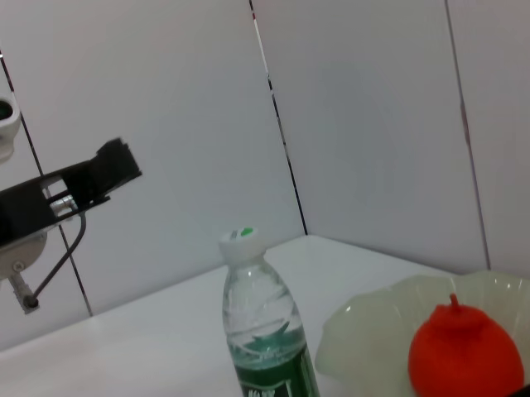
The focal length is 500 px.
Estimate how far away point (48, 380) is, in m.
0.611
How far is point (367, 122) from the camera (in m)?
0.703
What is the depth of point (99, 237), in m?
0.798
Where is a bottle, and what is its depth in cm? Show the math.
Pixel: (266, 337)
Endpoints: (225, 326), (296, 308)
Apparent size = sqrt((296 - 225)**2 + (326 - 308)**2) = 73 px
Actual size ~ 5.5 cm
Depth = focal length * actual size / apparent size = 500 * 5.5 / 73 = 37.7 cm
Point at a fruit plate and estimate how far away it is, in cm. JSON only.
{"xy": [367, 338], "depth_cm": 46.9}
